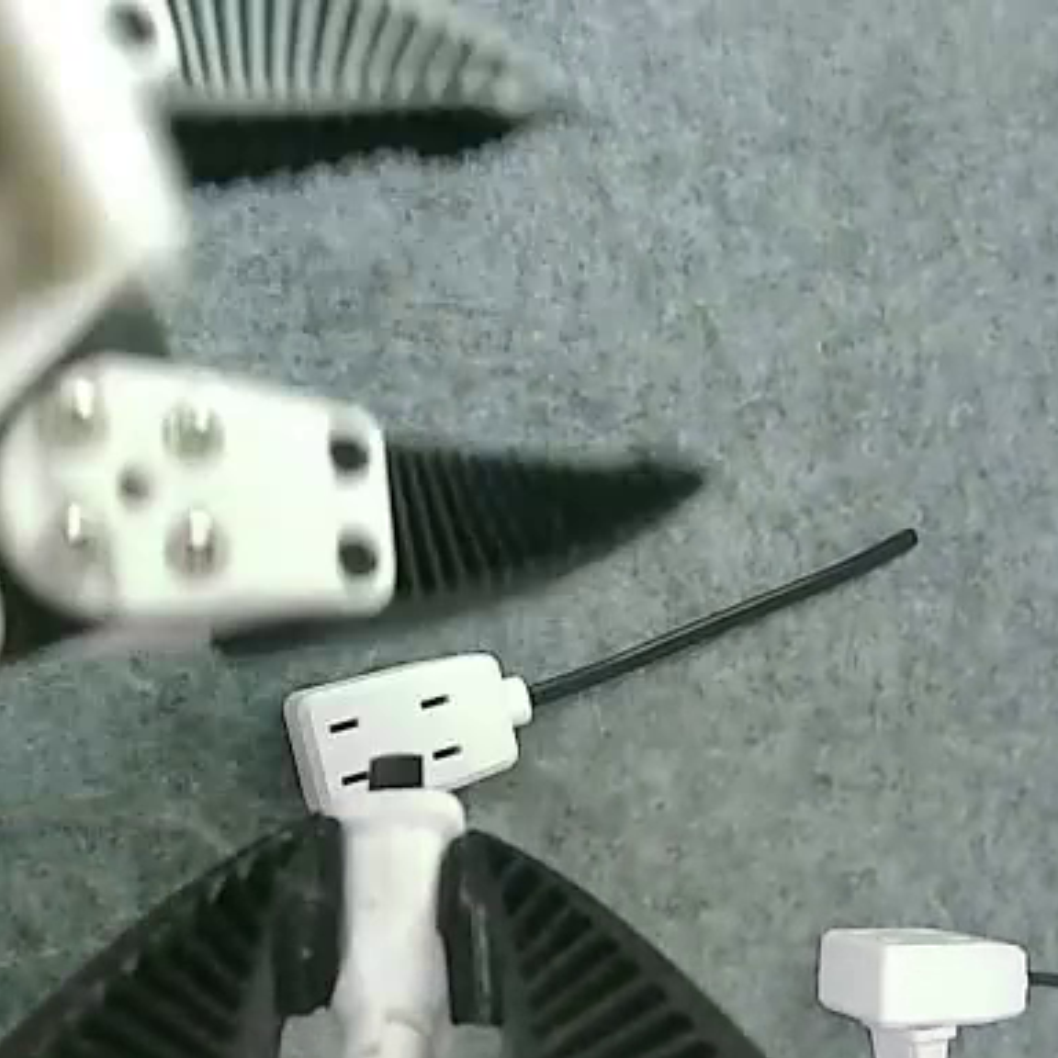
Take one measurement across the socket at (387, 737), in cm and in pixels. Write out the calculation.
Physical size ≈ 5.8 cm
Edges: (296, 760), (529, 702)
Size in pixels = √((529 - 296)² + (760 - 702)²) = 240 px
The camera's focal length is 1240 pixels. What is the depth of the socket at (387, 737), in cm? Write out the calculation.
Depth = focal length · physical size / size in pixels = 1240 · 5.8 / 240 = 30.0 cm
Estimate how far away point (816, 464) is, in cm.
33.5
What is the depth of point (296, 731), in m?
0.278
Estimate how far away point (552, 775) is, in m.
0.311
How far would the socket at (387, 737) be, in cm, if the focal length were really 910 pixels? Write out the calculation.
Depth = focal length · physical size / size in pixels = 910 · 5.8 / 240 = 22.0 cm
